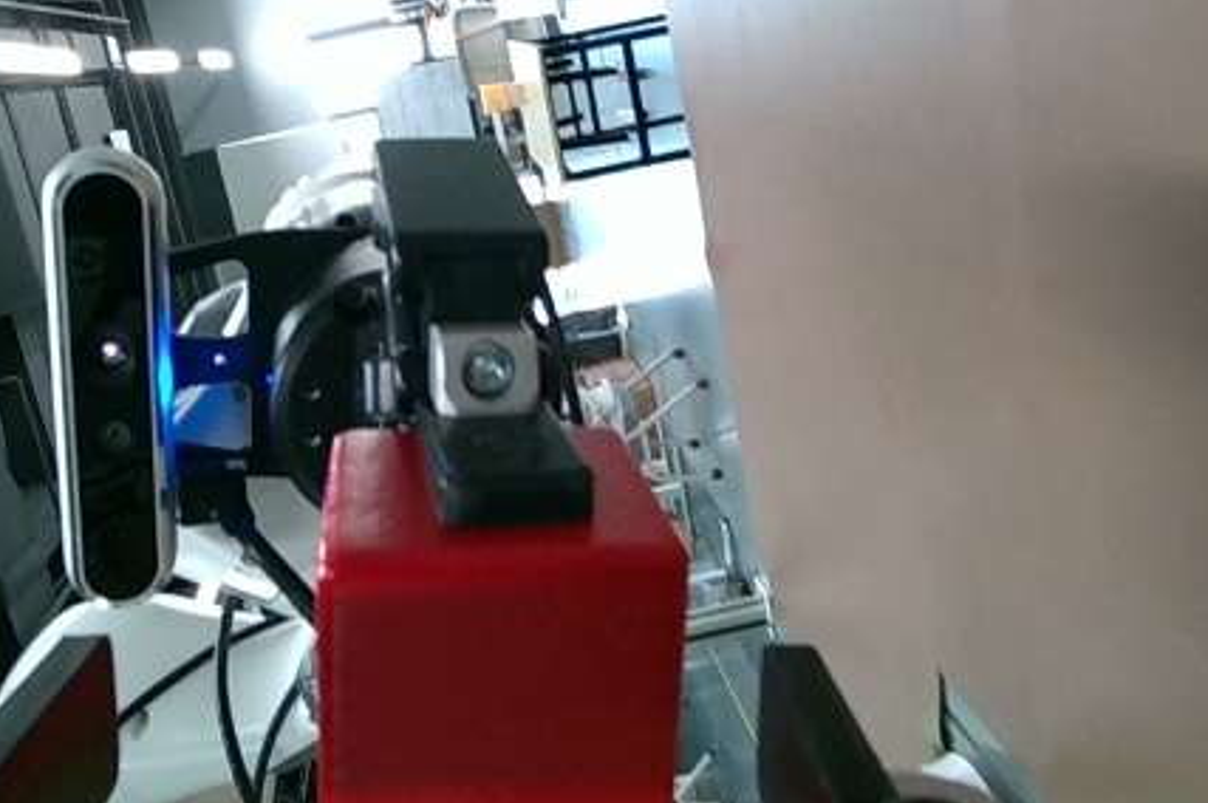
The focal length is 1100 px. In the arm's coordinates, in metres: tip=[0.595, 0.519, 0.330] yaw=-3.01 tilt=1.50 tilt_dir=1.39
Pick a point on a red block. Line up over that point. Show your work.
Red block: at (490, 677)
Going straight down, the gripper lands: right of the image
Error right in the image ≈ -0.001 m
Error up in the image ≈ 0.026 m
Image right, in the arm's axes = (cos(yaw), sin(yaw)) = (cos(-3.01), sin(-3.01)) = (-0.991, -0.131)
Image up, in the arm's axes = (-sin(yaw), cos(yaw)) = (0.131, -0.991)
Move = error right · image right + error up · image up = -0.001 · (-0.991, -0.131) + 0.026 · (0.131, -0.991) = (0.004, -0.026) m
New position = tip + move = (0.595, 0.519) + (0.004, -0.026) = (0.599, 0.493) m
Distance to move = √(0.004² + (-0.026)²) = 0.026 m
Already lined up (within 0.02 m)? 0.026 ≥ 0.02, so no
